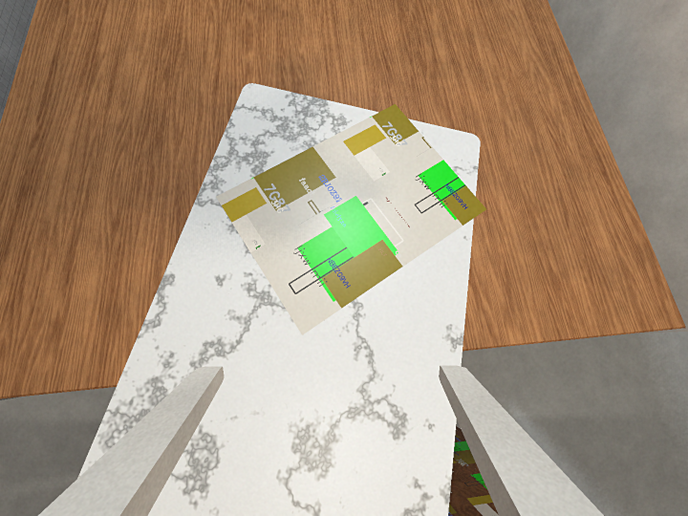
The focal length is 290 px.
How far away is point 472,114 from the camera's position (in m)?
0.442

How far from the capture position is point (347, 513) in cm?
28.3

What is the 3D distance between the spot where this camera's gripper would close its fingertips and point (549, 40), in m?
0.693

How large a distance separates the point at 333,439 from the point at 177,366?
0.184m

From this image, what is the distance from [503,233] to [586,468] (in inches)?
53.38

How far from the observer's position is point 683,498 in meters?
1.120

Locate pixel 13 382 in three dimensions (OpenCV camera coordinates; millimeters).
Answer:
(-341, 129, 296)

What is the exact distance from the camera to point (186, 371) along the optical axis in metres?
0.310

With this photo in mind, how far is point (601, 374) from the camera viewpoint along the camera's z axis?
123.9cm

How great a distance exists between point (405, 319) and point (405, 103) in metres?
0.326

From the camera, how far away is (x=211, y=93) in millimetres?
419

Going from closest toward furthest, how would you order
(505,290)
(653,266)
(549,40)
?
(505,290) < (653,266) < (549,40)

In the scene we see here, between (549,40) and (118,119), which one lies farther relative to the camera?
(549,40)

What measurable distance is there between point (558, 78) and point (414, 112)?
0.266 m

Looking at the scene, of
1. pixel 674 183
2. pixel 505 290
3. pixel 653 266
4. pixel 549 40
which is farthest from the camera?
pixel 549 40

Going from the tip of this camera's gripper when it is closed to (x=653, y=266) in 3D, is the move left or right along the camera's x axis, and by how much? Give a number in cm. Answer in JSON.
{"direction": "right", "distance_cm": 42.1}

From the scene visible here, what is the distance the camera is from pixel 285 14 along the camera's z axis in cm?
47.6

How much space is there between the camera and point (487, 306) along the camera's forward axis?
13.96 inches

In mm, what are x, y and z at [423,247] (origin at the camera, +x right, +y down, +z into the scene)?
(103, -13, 371)

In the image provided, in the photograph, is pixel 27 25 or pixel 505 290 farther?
pixel 27 25

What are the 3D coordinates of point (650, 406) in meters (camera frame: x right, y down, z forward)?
(1.297, 0.629, 1.213)

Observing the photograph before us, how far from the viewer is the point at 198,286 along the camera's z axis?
1.105 feet

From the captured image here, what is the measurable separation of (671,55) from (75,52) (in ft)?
2.964

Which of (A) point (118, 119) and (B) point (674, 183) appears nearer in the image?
(A) point (118, 119)

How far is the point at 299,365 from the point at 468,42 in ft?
1.895

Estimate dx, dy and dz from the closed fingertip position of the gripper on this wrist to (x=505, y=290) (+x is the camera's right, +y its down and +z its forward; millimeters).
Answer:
(207, 8, 276)
